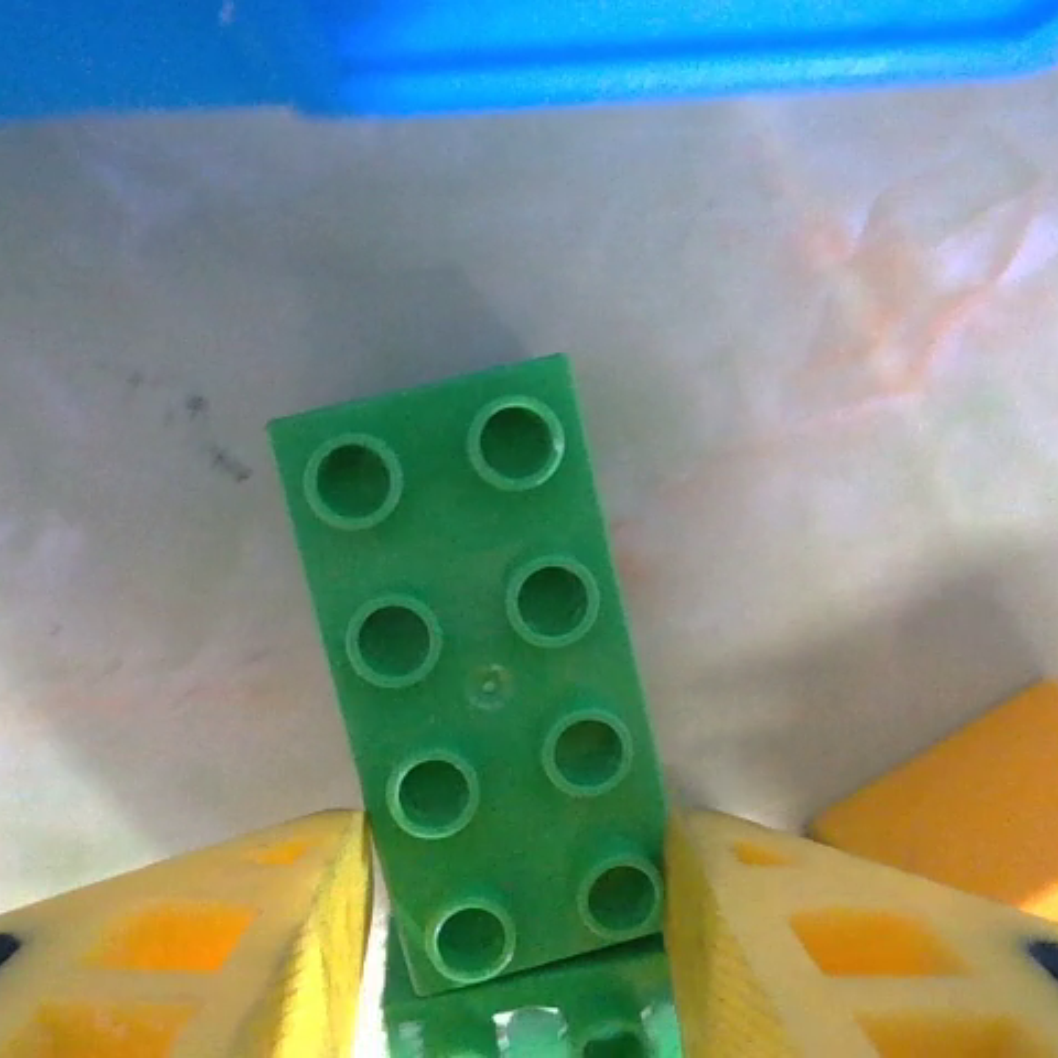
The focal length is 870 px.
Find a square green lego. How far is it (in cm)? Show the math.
Pixel: (444, 505)
Edge pixels: (416, 389), (551, 962)
Apparent size = √((551 − 416)² + (962 − 389)²) = 589 px
Actual size ≈ 6.0 cm
Distance from the camera = focal length × actual size / apparent size = 870 × 6.0 / 589 = 8.9 cm
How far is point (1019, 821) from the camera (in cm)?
9.4
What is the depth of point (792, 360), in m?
0.11
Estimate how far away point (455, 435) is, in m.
0.08
